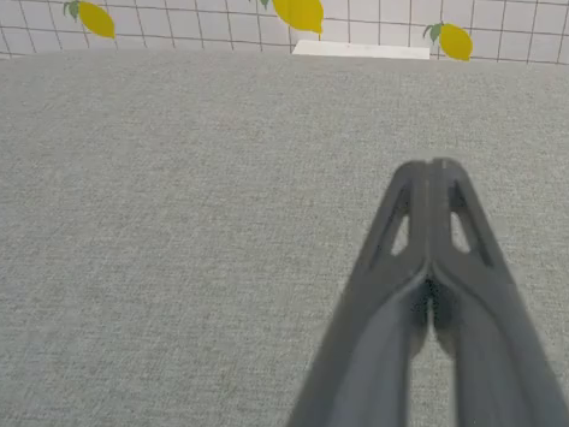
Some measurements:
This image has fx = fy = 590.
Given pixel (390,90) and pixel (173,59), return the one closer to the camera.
Pixel (390,90)
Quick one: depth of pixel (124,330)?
Around 246 mm
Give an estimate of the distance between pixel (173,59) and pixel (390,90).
Around 166 mm
